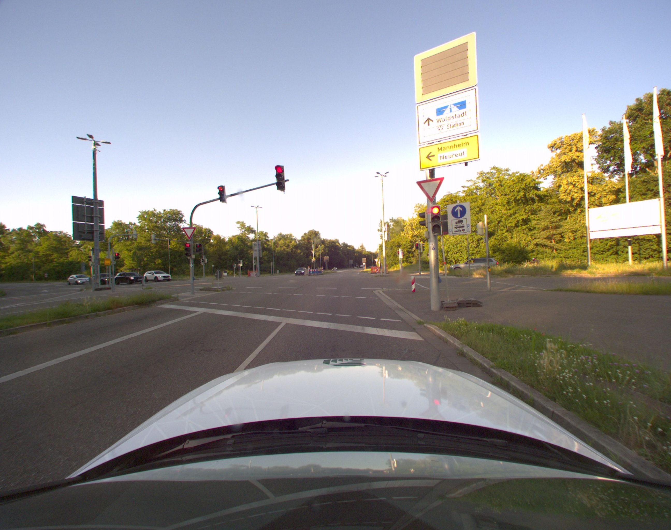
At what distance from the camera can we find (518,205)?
46.0 meters

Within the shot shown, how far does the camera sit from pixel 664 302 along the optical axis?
7021 mm

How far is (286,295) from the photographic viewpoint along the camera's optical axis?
42.2 ft

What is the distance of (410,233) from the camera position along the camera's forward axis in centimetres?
6516

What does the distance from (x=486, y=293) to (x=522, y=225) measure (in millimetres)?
41977

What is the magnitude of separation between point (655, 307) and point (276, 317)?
389 inches

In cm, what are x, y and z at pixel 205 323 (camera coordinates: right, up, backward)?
(-372, -162, -694)

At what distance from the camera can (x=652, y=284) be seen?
896 cm

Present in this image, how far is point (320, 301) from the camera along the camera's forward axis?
33.8 feet

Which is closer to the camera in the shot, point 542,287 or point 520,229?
point 542,287

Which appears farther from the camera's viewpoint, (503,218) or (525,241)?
(503,218)

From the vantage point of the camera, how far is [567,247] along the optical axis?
34926 millimetres

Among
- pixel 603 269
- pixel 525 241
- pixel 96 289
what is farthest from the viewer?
pixel 525 241

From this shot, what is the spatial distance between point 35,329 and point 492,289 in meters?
16.2

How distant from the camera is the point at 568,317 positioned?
5.94 m

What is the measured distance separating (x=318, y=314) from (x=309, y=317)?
0.35m

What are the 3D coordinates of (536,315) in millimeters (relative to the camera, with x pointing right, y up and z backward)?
(4949, -1288, -6323)

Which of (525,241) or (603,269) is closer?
(603,269)

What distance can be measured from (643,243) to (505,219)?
17.7 m

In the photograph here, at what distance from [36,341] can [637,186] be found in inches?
1986

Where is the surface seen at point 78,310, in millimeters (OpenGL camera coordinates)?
(-8276, -1477, -7923)

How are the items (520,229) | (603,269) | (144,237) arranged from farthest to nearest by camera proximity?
(144,237), (520,229), (603,269)

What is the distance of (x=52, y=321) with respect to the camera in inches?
276
